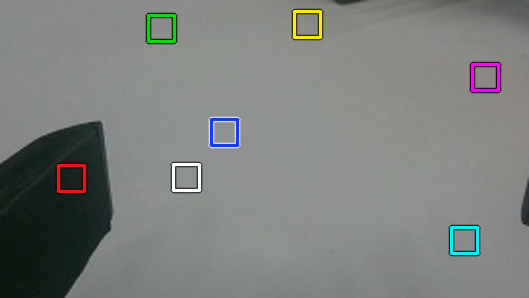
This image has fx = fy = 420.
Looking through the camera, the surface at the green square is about 0.301 m away.
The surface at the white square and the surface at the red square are 0.126 m apart.
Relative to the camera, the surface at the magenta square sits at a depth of 0.294 m.
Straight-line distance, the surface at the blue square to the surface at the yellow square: 0.148 m.
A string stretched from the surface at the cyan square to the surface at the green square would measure 0.236 m.
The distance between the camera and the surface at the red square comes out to 0.074 m.
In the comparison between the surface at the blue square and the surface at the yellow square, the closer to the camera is the surface at the blue square.
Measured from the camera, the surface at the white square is 0.200 m away.
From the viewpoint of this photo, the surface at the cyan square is 0.188 m away.
